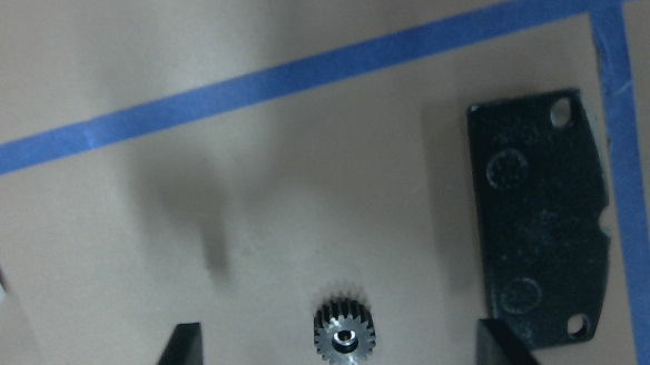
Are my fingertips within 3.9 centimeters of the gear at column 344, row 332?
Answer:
yes
